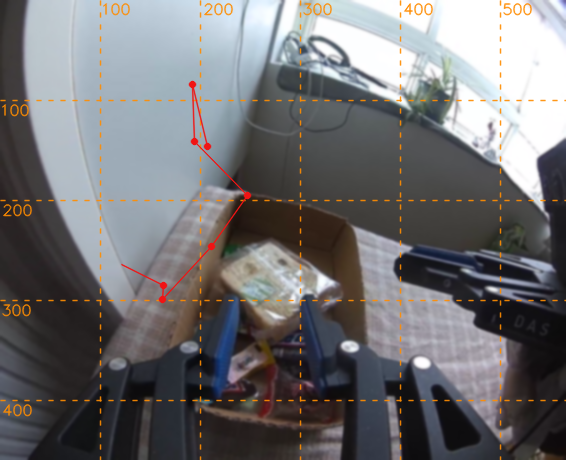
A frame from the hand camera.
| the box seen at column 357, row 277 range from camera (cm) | 26.6 |
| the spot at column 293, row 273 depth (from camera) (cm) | 24.1 |
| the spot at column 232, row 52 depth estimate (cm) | 32.1 |
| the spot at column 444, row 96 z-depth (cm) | 54.8 |
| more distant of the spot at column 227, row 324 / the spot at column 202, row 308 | spot at column 202, row 308 |
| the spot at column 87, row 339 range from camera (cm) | 28.6 |
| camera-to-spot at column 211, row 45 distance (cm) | 24.9 |
